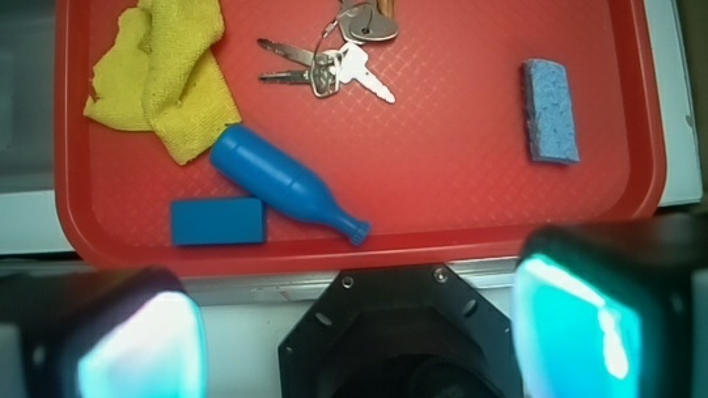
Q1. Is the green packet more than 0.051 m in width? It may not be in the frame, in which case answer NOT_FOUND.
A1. NOT_FOUND

